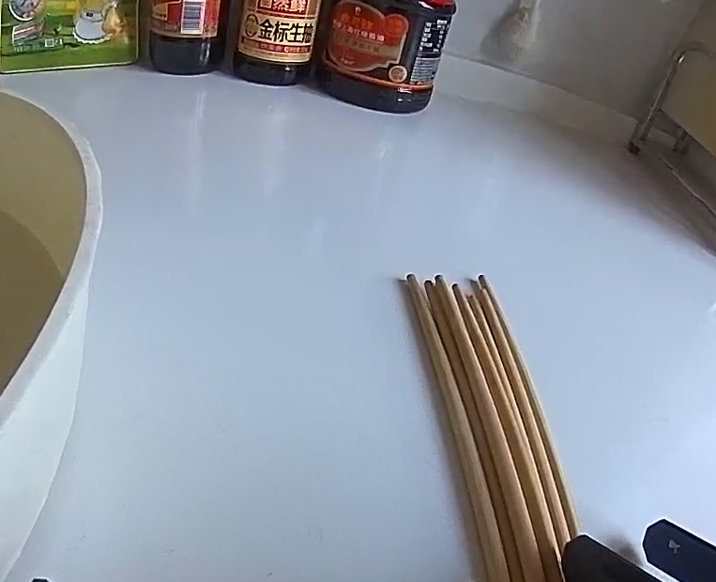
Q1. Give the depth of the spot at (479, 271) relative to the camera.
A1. 31.2 centimeters.

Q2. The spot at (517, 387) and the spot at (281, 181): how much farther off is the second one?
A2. 9.0 centimeters.

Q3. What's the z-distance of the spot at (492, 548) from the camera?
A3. 17.9 centimeters.

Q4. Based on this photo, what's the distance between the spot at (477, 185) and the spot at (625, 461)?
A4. 22.3 centimeters.

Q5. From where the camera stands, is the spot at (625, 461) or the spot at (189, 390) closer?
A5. The spot at (189, 390).

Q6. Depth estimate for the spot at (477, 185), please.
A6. 39.8 centimeters.

